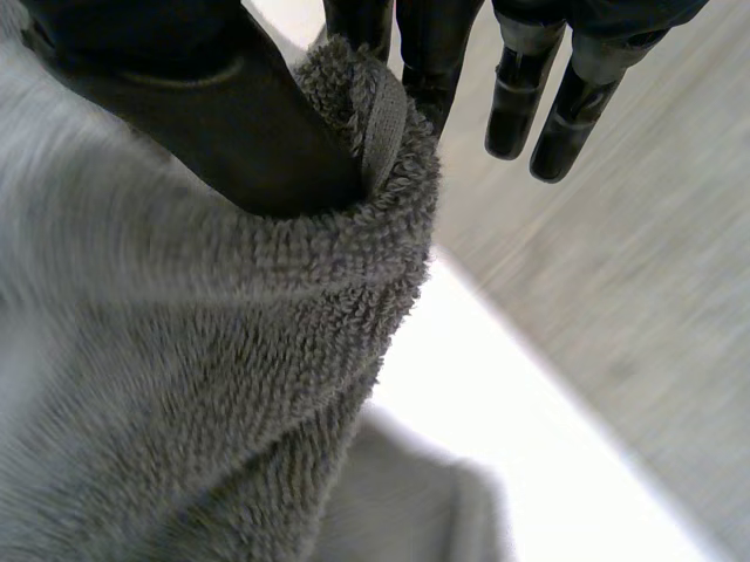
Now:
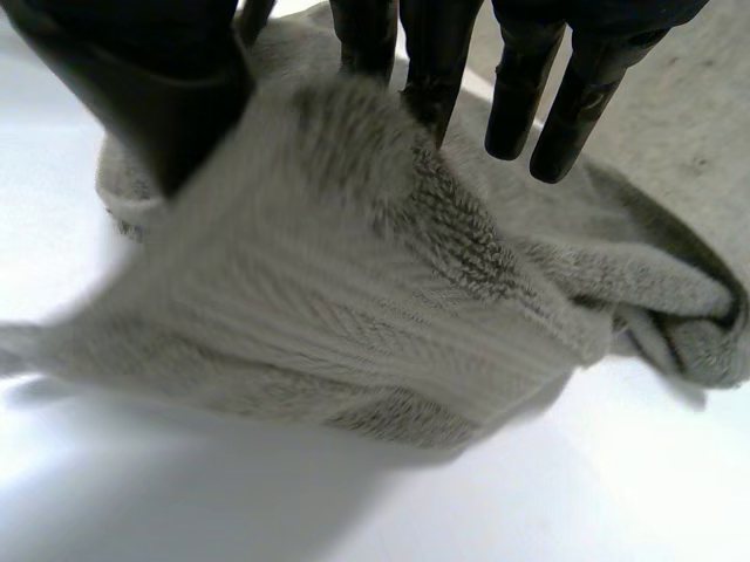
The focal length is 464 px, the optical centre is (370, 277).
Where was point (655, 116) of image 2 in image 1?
[590, 308]
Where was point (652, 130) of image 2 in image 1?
[586, 321]
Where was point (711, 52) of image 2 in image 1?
[642, 259]
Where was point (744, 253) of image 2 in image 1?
[673, 469]
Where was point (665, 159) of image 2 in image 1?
[597, 353]
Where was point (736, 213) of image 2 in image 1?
[665, 424]
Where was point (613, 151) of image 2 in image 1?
[549, 333]
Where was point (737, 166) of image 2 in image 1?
[666, 376]
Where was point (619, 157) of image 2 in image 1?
[554, 341]
